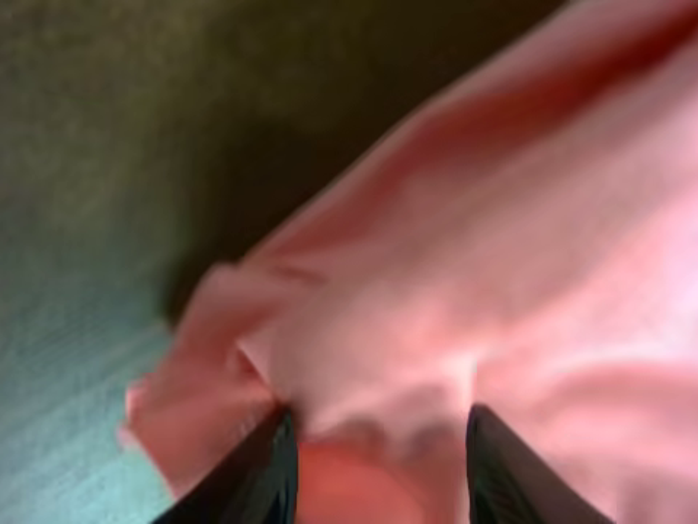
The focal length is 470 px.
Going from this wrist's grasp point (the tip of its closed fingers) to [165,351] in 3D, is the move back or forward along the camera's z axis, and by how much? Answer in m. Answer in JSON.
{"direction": "forward", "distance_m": 0.030}

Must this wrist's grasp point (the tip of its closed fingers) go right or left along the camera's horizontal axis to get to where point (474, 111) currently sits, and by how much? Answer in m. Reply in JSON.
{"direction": "right", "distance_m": 0.024}

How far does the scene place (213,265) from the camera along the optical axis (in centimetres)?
11.8

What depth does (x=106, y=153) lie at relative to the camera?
0.105 m

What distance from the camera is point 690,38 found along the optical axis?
0.369ft

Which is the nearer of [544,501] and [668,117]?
[544,501]

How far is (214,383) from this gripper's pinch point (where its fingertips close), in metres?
0.036

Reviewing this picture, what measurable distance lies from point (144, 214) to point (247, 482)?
0.226ft

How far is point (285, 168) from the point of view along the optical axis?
0.367 feet

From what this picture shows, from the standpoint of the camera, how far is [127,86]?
0.329 ft

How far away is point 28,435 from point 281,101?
10.8 cm

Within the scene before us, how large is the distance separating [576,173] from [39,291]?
5.23 inches

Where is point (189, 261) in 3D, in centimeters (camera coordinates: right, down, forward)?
(-3.8, 0.0, 11.7)

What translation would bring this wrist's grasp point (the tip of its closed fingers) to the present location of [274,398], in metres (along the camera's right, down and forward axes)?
(-0.022, -0.005, 0.006)

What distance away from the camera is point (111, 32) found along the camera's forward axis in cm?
9.6

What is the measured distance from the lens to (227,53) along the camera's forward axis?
101 mm

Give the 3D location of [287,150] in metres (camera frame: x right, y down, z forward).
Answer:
(-0.014, -0.026, 0.110)

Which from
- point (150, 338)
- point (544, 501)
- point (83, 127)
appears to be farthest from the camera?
point (150, 338)

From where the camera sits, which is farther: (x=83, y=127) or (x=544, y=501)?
(x=83, y=127)

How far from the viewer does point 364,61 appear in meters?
0.105

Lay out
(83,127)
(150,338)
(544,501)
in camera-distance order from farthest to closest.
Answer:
(150,338) > (83,127) > (544,501)

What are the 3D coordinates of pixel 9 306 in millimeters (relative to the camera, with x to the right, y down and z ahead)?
(-78, 10, 114)

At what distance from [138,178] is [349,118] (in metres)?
0.049

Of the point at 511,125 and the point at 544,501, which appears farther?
the point at 511,125

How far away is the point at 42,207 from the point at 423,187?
0.085m

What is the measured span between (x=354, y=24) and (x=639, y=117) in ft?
0.247

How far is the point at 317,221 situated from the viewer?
11.5cm
